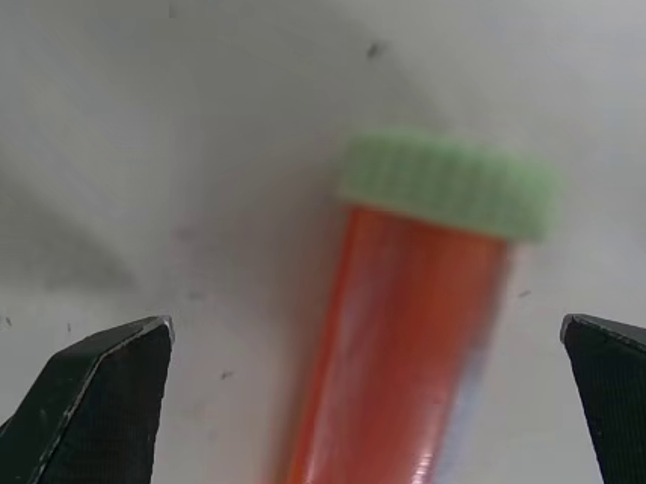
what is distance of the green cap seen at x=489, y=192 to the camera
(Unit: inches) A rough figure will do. Looks like 4 in.
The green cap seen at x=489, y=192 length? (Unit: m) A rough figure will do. Around 0.04 m long.
